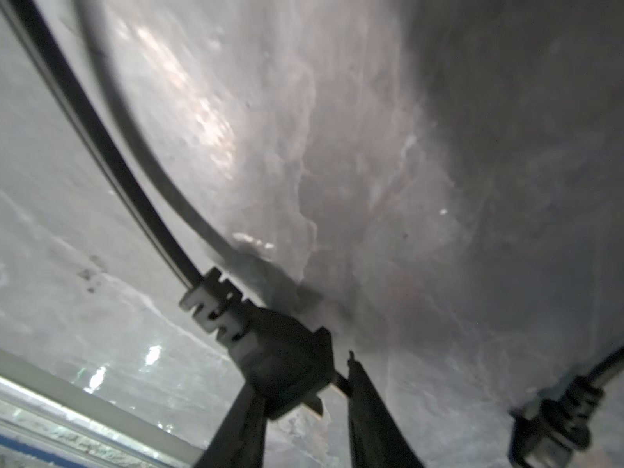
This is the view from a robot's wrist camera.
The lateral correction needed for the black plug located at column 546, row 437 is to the right.
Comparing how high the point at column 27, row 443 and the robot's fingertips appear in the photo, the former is lower.
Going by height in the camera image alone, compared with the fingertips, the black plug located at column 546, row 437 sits lower.
